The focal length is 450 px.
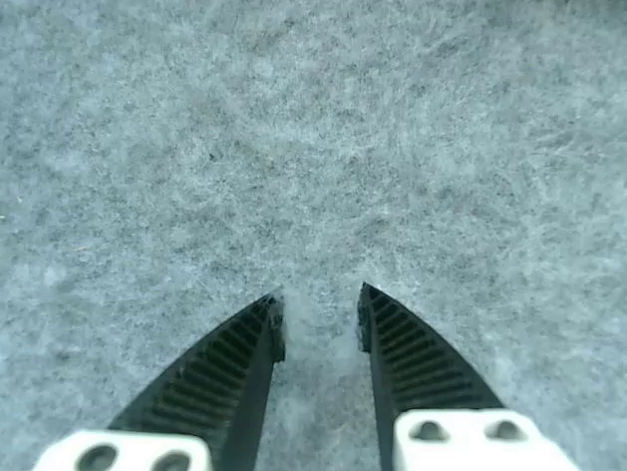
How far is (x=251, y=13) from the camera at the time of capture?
0.138m

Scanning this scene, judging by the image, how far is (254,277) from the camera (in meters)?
0.130

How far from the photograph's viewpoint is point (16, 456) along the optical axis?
5.06 inches

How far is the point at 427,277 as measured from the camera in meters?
0.128

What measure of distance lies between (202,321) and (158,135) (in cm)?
5.7

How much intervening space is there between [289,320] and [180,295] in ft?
0.107

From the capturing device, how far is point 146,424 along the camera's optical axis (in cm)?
8.0

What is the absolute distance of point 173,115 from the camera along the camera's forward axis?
13.6cm

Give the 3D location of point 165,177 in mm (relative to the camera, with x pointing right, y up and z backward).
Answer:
(-44, 17, -135)

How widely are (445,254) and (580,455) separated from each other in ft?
0.210

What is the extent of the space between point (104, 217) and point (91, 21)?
0.062m

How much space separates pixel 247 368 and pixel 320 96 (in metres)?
0.082

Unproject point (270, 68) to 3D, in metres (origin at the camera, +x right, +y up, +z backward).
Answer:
(-0.013, 0.050, -0.136)

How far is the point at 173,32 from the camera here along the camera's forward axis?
0.139m

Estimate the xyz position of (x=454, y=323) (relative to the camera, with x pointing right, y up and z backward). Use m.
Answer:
(0.039, -0.025, -0.126)

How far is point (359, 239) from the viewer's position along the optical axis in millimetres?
130

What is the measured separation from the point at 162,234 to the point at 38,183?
0.138ft

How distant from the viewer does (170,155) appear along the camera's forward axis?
13.5 cm
